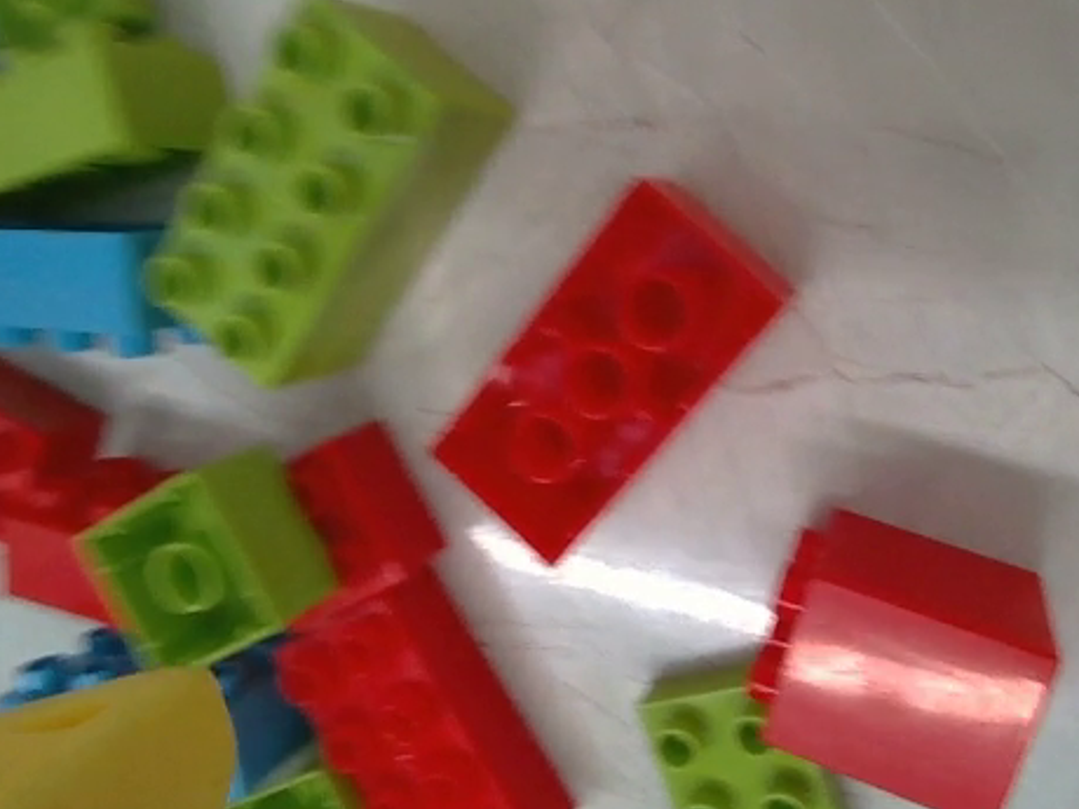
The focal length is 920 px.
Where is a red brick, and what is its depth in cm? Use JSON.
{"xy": [904, 662], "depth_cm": 14.0}
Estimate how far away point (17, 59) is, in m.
0.167
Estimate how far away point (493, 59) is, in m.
0.174
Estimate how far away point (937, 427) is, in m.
0.163
